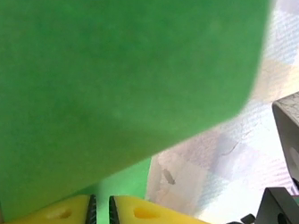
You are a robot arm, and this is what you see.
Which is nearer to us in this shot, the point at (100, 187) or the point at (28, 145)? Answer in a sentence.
The closer one is the point at (28, 145).
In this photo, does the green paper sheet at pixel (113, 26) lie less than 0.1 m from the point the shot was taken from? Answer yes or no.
Yes.
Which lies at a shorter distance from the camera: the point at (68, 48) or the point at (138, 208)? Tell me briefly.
The point at (68, 48), it seems.
